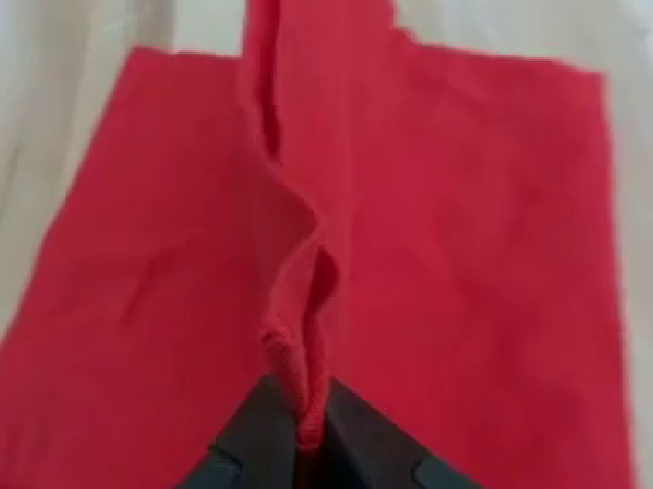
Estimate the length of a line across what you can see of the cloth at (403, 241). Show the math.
Actual span ≈ 23.0 cm
Endpoints: (47, 235), (611, 245)
Span in the image = √((611 - 47)² + (245 - 235)²) = 564 px
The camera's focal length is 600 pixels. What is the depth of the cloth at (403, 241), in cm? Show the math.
Depth = focal length · actual span / span in the image = 600 · 23.0 / 564 = 24.5 cm
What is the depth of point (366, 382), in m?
0.211
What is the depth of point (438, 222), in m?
0.241
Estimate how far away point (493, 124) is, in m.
0.263
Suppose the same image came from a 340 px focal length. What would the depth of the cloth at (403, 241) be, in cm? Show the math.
Depth = focal length · actual span / span in the image = 340 · 23.0 / 564 = 13.9 cm
